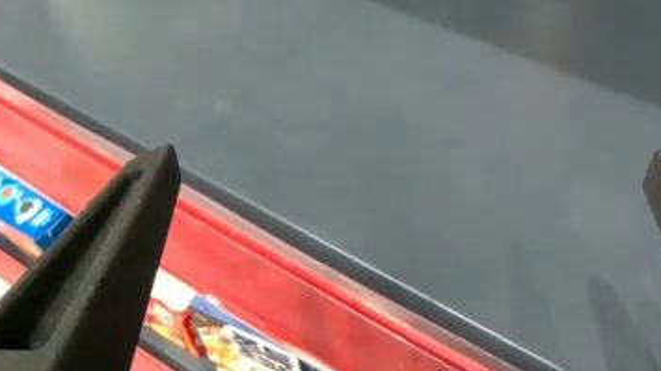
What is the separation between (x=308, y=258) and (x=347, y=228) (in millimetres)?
21

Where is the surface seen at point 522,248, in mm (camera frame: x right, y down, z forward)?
(81, 27, 249)

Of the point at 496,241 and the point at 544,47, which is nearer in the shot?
the point at 496,241

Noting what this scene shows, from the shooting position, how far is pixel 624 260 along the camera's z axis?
0.25 m

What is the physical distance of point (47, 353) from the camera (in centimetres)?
7.7

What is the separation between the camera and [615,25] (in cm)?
33.3

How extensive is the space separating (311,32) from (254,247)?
0.443 feet

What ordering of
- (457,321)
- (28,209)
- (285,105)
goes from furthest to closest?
(28,209), (285,105), (457,321)

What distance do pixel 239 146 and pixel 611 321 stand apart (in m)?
0.18

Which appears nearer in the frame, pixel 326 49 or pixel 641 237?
pixel 641 237

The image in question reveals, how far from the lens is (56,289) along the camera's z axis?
0.297ft

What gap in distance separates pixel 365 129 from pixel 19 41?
0.19 m

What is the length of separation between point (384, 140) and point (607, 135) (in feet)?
0.36

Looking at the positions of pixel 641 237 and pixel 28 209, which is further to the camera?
pixel 28 209

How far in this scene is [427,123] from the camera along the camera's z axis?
292 mm

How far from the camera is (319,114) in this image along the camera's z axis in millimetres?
295

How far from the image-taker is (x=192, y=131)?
0.947 feet

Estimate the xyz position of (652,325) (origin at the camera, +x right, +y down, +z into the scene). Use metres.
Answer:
(0.127, 0.055, 0.229)

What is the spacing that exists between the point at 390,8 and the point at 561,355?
0.21 metres

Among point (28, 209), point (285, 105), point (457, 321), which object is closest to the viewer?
point (457, 321)

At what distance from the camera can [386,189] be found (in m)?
0.27

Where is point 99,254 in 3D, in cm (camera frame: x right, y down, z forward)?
(-3.5, 1.0, 9.3)

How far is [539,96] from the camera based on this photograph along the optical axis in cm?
30.2
